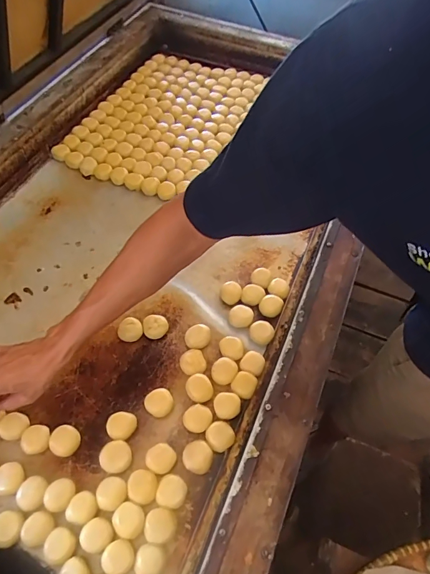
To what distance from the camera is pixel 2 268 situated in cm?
70.5

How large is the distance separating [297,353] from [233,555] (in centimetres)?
24.9

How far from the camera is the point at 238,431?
0.564 m

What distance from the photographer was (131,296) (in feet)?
1.549

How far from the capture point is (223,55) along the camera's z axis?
3.315 feet

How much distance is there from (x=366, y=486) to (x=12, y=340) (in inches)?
42.97

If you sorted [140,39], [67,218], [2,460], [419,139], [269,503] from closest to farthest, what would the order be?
[419,139] → [269,503] → [2,460] → [67,218] → [140,39]

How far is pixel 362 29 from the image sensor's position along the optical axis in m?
0.233

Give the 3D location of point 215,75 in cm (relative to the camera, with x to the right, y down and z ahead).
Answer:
(0.2, -54.0, 99.9)

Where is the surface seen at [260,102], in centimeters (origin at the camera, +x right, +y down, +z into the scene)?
(3.5, -14.1, 30.0)

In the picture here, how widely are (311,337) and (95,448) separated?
339 mm

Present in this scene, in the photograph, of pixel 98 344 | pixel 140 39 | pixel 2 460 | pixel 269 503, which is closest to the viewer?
pixel 269 503

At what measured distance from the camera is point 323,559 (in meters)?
0.628

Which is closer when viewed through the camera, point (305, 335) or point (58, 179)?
point (305, 335)

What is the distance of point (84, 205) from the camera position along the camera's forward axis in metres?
0.803

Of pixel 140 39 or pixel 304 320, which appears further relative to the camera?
pixel 140 39

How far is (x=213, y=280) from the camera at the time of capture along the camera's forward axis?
27.54 inches

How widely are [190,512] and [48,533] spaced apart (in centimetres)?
17.2

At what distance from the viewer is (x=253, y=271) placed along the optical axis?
70.8cm

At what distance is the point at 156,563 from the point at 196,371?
0.238 metres

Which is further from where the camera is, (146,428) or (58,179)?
(58,179)

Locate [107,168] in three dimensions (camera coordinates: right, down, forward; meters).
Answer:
(-0.229, -0.251, 0.834)

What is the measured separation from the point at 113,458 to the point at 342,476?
94.9 centimetres
